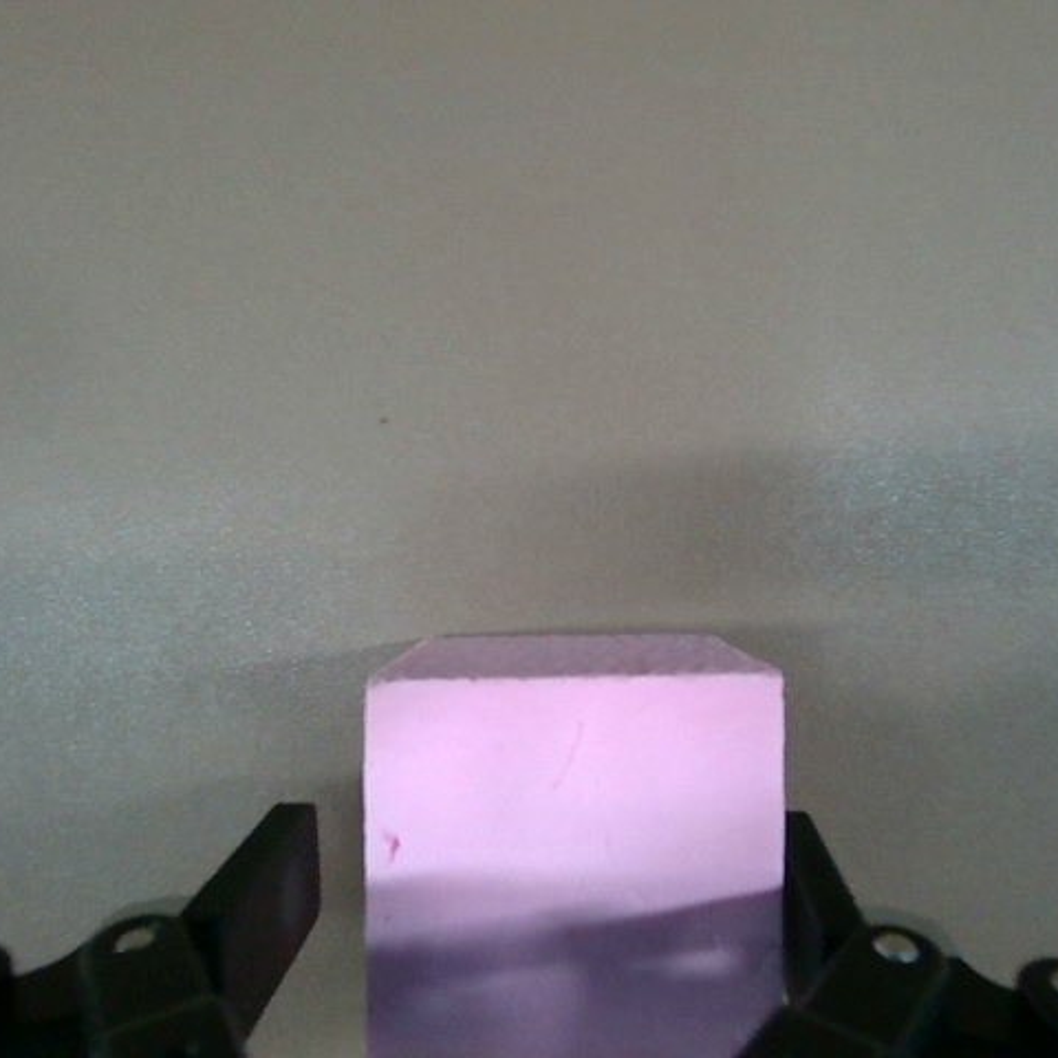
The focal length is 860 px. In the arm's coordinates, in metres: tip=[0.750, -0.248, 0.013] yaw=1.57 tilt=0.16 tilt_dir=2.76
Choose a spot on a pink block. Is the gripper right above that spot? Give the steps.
Pink block: pixel (576, 792)
Going straight down, the gripper lands at: (541, 861)
Gap right in the picture ≈ 0.006 m
Gap up in the picture ≈ 0.024 m
Picture right, in the arm's axes = (cos(yaw), sin(yaw)) = (cos(1.57), sin(1.57)) = (0.001, 1.000)
Picture up, in the arm's axes = (-sin(yaw), cos(yaw)) = (-1.000, 0.001)
Move = gap right × picture right + gap up × picture up = 0.006 × (0.001, 1.000) + 0.024 × (-1.000, 0.001) = (-0.024, 0.006) m
Target = tip + move = (0.750, -0.248) + (-0.024, 0.006) = (0.726, -0.242) m
Length of the move = √((-0.024)² + 0.006²) = 0.025 m
Lined up (within 0.02 m)? 0.025 ≥ 0.02, so no
